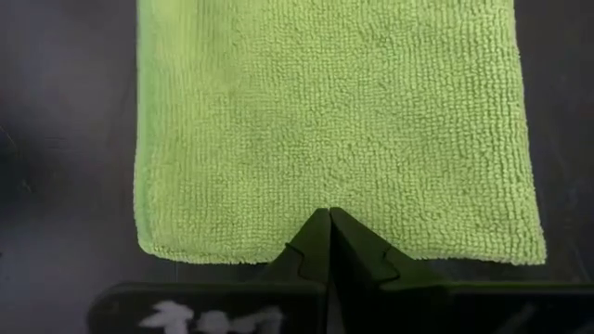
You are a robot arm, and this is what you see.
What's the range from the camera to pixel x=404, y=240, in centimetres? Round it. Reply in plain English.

The estimated depth of pixel x=404, y=240 from the camera is 12 centimetres.

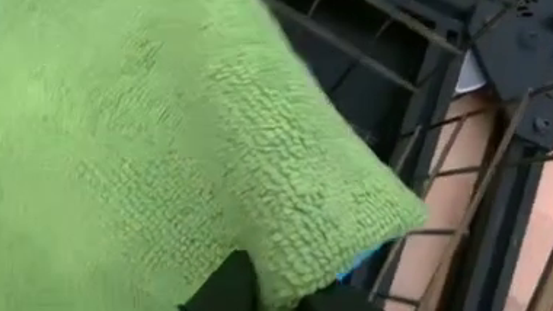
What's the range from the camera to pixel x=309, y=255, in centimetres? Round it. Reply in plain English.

The estimated depth of pixel x=309, y=255 from the camera is 9 centimetres.

